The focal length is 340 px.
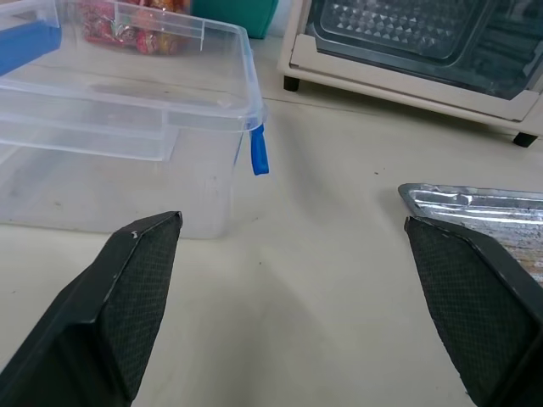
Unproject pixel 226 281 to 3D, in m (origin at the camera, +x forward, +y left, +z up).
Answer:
(0.141, 0.018, -0.032)

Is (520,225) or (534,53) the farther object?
(534,53)

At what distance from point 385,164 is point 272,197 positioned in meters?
0.115

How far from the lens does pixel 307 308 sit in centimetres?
13.8

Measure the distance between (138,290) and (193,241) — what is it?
0.277 feet

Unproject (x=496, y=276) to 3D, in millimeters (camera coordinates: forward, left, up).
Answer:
(65, -45, -14)

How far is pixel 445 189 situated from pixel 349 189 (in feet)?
0.227

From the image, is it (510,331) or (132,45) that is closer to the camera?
(510,331)

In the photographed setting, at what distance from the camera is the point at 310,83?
16.26 inches

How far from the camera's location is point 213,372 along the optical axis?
10.9cm

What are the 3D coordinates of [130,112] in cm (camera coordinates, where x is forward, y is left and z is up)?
(11.4, 4.8, 3.2)

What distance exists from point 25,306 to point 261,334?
83 millimetres

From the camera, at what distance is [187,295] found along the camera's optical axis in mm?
131

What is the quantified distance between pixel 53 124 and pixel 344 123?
10.28 inches

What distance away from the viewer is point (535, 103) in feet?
1.067

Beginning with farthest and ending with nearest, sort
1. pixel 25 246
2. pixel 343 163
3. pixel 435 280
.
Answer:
pixel 343 163
pixel 25 246
pixel 435 280

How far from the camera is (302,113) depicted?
323 millimetres

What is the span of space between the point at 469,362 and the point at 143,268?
74mm

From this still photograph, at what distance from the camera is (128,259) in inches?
2.67

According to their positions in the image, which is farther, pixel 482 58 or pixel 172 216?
pixel 482 58

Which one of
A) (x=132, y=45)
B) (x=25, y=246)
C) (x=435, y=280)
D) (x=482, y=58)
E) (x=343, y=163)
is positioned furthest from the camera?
(x=482, y=58)

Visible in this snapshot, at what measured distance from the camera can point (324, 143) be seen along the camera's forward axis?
0.273 m

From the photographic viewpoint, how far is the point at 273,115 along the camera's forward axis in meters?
0.302
